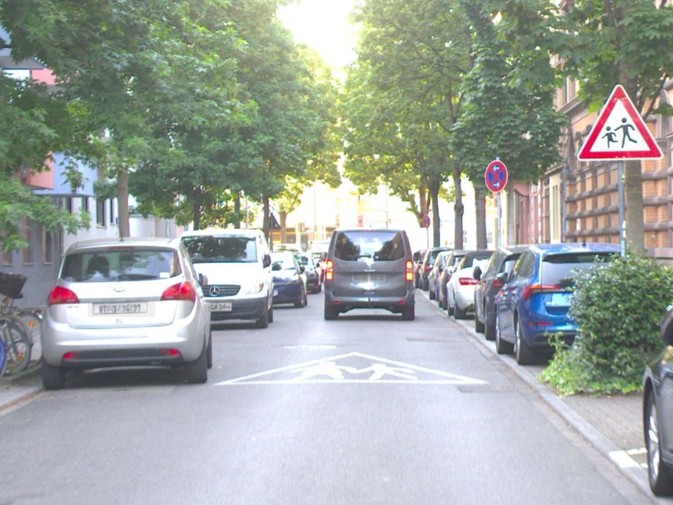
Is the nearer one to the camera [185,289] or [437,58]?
[185,289]

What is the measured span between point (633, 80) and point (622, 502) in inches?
402

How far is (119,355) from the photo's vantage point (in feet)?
68.2

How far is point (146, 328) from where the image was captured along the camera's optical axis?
822 inches

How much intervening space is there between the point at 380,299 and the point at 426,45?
12437mm

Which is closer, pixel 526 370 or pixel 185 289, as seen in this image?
pixel 185 289

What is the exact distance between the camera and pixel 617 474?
1318 cm

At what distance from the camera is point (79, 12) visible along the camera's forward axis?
79.3 ft

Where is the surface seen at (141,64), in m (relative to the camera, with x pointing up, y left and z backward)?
(2.16, 2.26, -22.79)

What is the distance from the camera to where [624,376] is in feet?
61.4

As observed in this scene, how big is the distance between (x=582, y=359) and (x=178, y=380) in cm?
497

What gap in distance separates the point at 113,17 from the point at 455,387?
6.11 meters

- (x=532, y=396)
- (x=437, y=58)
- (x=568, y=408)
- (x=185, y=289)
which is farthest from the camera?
(x=437, y=58)

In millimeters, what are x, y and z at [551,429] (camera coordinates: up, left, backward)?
(-1465, -1798, -16344)

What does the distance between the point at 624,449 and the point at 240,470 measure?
3.09 m

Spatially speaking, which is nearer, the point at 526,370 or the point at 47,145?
the point at 47,145

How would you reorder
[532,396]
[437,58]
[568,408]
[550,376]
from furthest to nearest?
[437,58] → [550,376] → [532,396] → [568,408]

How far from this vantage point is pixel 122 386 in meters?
22.2

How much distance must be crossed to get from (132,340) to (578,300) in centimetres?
551

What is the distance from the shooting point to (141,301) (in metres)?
20.9

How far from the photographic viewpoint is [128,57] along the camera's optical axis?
23.2m

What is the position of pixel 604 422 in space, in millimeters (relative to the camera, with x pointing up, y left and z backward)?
(-1438, -2277, -16606)

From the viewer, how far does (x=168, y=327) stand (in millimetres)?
20874
